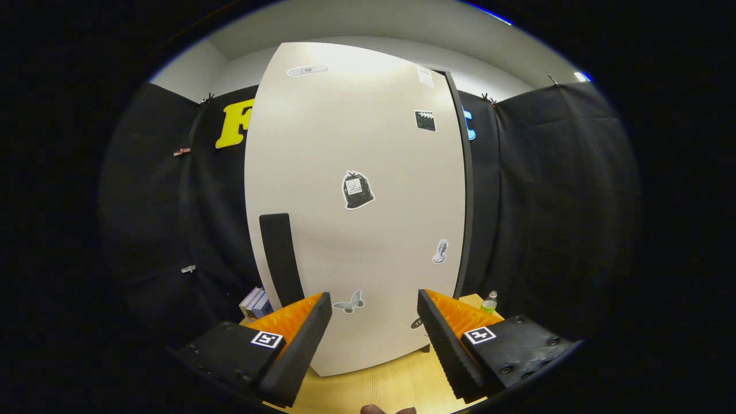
the point at (289, 329) range from camera: 8.4 cm.
depth of the point at (477, 112): 81.0 cm.
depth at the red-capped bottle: Red-capped bottle not found.
